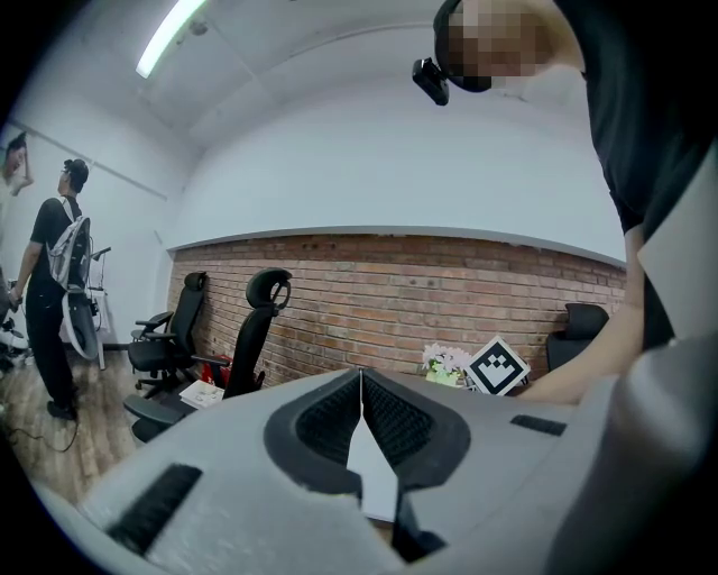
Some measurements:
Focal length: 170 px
<question>Where along the depth axis is pixel (374,326), counting from the camera?</question>
<answer>826 mm</answer>
<question>Is the camera more than 2000 mm away from pixel (369,354)?</question>
<answer>no</answer>
<question>Find the distance between pixel (489,160) and the camera.</question>
<answer>632 mm</answer>
<question>Looking at this photo, would you say pixel (227,176) is nearer to the camera than pixel (467,146)?</question>
<answer>no</answer>
